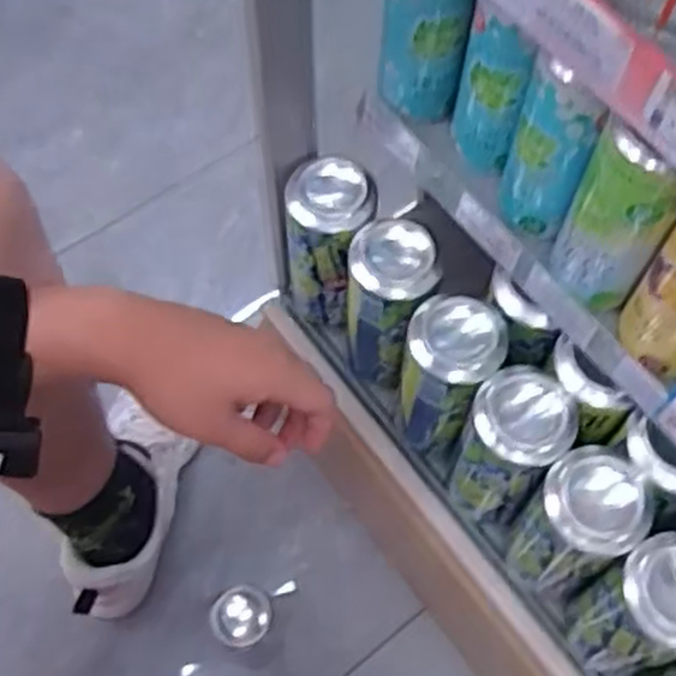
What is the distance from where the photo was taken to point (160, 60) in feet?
4.684

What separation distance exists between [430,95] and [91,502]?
1.679 feet

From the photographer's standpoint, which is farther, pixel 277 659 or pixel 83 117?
pixel 83 117

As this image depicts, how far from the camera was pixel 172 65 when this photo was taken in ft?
4.659

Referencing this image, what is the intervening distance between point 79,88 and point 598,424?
3.838 feet

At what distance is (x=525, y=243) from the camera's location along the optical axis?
0.557 meters

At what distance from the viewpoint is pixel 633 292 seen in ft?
1.654

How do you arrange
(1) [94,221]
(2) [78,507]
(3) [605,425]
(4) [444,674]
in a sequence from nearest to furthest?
1. (3) [605,425]
2. (2) [78,507]
3. (4) [444,674]
4. (1) [94,221]

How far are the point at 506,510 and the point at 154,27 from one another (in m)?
1.120

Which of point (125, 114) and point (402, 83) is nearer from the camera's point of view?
point (402, 83)

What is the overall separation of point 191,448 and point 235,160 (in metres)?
0.473

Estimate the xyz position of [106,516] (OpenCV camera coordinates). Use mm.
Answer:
(-222, 171, 862)

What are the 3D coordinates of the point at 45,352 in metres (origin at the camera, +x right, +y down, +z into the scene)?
(-0.153, 0.007, 0.470)

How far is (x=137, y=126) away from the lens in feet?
4.614

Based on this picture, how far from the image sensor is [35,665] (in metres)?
0.959

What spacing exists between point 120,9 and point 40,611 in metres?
1.014

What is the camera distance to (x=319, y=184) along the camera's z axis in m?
0.634

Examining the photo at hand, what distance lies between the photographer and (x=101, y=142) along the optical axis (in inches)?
56.22

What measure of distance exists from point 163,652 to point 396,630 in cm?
24.8

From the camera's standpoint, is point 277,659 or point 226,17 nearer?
point 277,659

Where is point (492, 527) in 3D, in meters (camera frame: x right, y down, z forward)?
(0.119, 0.145, 0.678)

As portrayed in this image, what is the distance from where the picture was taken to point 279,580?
3.211 ft

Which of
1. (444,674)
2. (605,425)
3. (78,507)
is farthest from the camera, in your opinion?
(444,674)
